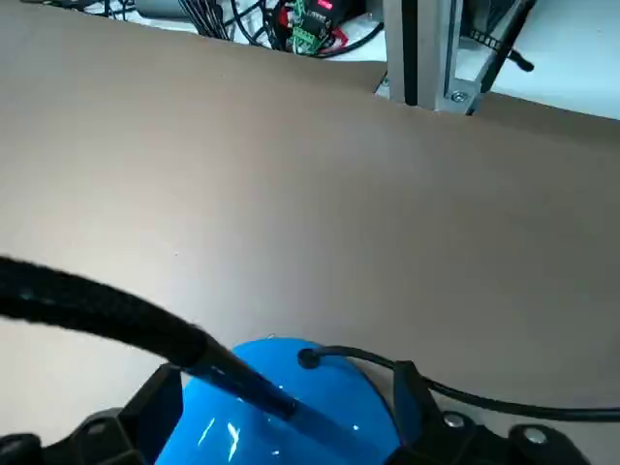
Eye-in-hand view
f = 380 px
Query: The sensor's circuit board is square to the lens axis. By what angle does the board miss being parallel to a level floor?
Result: 32°.
